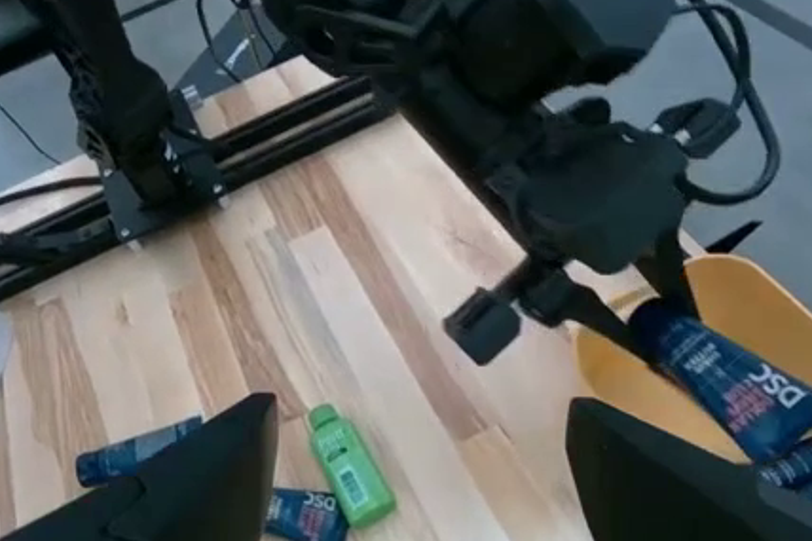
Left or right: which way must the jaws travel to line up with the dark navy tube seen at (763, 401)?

right

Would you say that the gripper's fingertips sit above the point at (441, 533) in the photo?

yes

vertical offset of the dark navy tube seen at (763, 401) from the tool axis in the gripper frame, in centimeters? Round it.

down: 9

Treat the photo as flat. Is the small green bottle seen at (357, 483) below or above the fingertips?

below

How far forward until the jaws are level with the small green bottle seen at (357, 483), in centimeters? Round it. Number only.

28

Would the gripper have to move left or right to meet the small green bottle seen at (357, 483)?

left

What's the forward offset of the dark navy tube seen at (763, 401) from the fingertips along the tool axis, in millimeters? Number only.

169

